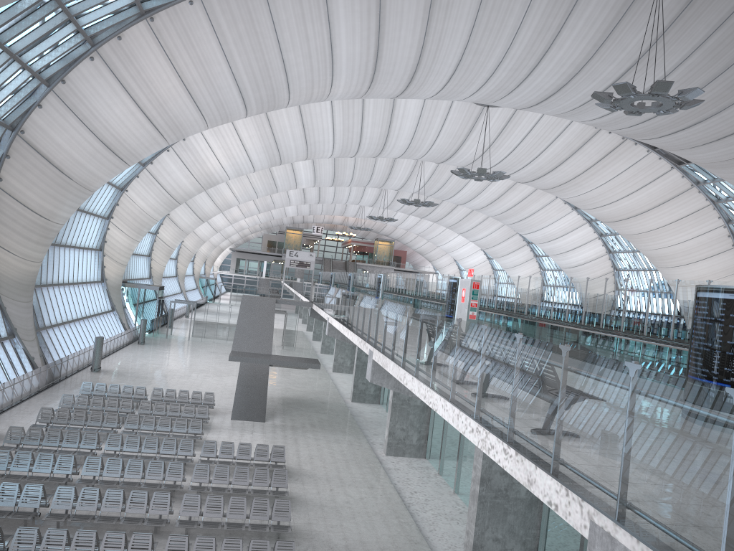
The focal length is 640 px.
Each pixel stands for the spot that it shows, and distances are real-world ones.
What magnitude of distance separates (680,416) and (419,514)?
15777mm

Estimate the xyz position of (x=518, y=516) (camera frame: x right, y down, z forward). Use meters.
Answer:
(3.43, 5.45, 14.37)

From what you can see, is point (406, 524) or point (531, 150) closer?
point (406, 524)

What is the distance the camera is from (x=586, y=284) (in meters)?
17.5

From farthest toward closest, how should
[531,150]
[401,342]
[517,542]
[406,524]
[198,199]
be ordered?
[198,199] → [531,150] → [406,524] → [517,542] → [401,342]

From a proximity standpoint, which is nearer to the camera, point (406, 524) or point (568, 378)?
point (568, 378)

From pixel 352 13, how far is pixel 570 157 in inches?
1065

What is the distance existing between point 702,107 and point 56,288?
35.4m

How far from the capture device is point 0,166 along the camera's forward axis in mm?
25131

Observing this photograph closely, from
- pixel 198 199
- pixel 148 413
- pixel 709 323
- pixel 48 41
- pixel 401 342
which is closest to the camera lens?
pixel 709 323

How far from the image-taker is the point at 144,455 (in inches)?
754

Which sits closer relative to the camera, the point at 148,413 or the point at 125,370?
the point at 148,413

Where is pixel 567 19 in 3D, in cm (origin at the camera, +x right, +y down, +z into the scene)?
(842, -1077, 2671)

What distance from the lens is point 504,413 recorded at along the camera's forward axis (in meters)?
6.24

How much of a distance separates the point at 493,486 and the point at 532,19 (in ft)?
66.9

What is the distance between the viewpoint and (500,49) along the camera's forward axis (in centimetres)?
2854

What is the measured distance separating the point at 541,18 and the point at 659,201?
1083 inches

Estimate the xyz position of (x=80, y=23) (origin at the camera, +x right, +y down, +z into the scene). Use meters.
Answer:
(-9.80, -8.62, 21.76)

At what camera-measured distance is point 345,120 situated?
44.5 metres

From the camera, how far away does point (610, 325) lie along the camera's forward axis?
1610 cm

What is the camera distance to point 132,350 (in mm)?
42657

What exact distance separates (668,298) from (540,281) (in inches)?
262

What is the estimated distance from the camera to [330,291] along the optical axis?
24078mm
